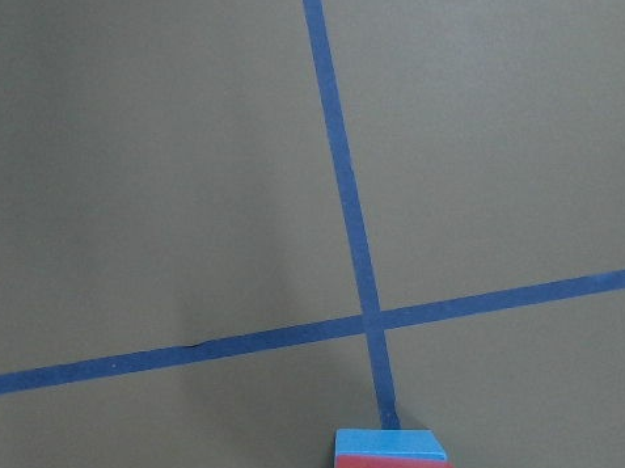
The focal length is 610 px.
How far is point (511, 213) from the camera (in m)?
0.33
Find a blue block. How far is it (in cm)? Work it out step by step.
Position in the image: (400, 443)
Edges: (335, 442), (440, 445)
Apparent size = sqrt((440 - 335)**2 + (445 - 442)**2) = 105 px
True size ~ 5.0 cm
Depth = focal length * true size / apparent size = 610 * 5.0 / 105 = 29.0 cm
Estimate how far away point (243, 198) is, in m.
0.32
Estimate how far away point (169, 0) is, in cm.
32.8
